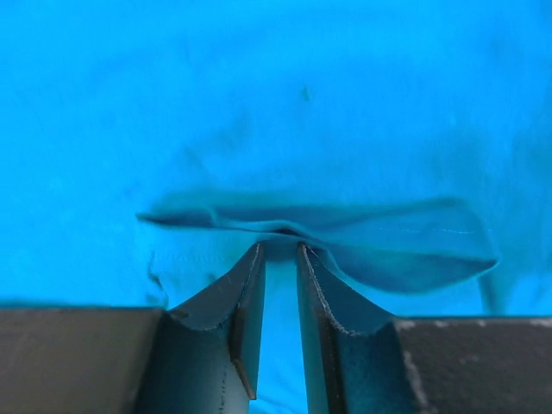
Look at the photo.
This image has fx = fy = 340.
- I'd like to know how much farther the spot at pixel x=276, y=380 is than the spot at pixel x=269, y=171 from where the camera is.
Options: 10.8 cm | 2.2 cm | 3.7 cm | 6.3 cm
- 3.7 cm
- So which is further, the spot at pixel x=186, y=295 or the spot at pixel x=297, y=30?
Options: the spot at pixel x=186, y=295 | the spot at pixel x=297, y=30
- the spot at pixel x=186, y=295
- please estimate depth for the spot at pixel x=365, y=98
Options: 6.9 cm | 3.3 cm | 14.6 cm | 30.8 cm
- 14.6 cm
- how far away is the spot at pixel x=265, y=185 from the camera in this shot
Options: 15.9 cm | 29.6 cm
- 15.9 cm
